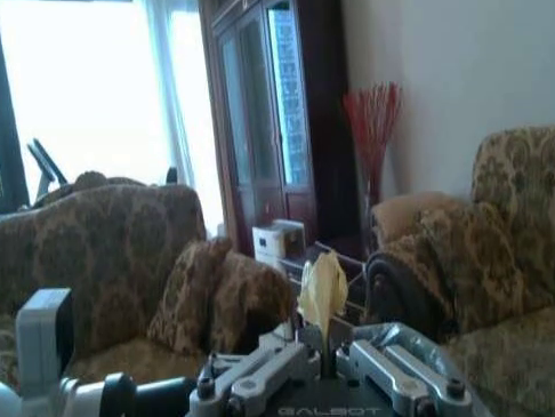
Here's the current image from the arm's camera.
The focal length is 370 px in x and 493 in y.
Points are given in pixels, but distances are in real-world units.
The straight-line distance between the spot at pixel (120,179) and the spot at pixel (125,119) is 7 ft.
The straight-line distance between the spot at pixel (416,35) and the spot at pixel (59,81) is 11 ft.
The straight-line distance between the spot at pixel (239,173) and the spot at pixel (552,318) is 10 ft.
